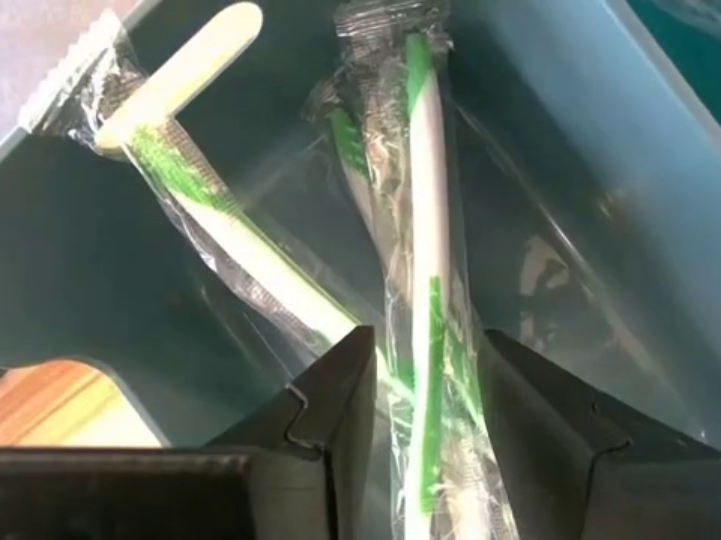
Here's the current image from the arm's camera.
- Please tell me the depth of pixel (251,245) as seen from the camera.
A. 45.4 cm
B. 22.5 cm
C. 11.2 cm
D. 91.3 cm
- C.
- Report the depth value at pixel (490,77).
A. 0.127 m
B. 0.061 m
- A.
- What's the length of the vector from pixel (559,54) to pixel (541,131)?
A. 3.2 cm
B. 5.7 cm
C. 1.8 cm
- A.
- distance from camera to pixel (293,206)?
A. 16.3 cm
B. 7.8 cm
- A.
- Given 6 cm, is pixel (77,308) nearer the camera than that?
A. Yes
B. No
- B.
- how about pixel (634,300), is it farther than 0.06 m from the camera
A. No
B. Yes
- B.
